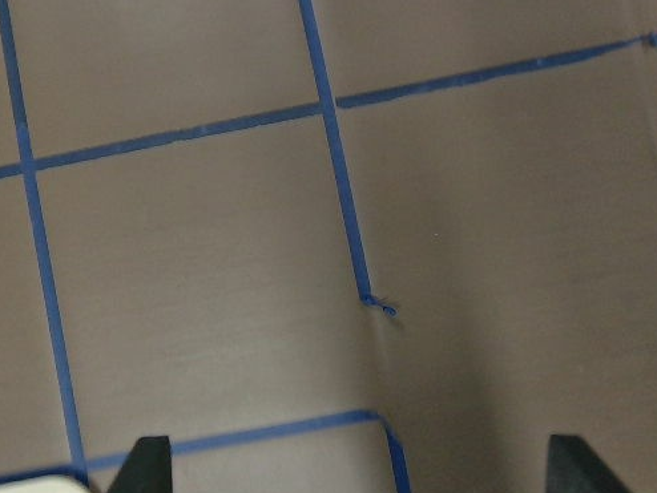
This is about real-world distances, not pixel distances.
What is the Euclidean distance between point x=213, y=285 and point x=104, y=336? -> I get 9.3 cm.
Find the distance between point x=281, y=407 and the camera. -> Depth: 47.3 cm.
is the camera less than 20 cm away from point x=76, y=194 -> No
